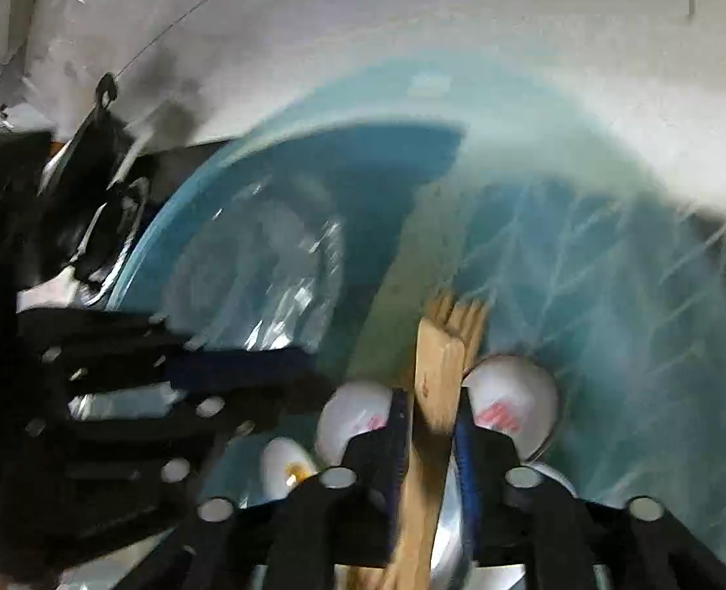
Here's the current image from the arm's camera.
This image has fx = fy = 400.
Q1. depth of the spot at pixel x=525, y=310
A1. From the look of it, the spot at pixel x=525, y=310 is 177 mm from the camera.

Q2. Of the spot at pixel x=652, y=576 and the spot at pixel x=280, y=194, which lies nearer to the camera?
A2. From the camera's viewpoint, the closer of the spot at pixel x=652, y=576 and the spot at pixel x=280, y=194 is the spot at pixel x=652, y=576.

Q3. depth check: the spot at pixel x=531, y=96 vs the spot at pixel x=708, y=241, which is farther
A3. Of the spot at pixel x=531, y=96 and the spot at pixel x=708, y=241, the camera is farther from the spot at pixel x=531, y=96.

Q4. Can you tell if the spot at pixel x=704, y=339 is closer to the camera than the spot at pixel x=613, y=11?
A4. Yes.

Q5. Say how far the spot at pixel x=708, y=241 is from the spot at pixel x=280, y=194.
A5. The vector from the spot at pixel x=708, y=241 to the spot at pixel x=280, y=194 has a length of 250 mm.

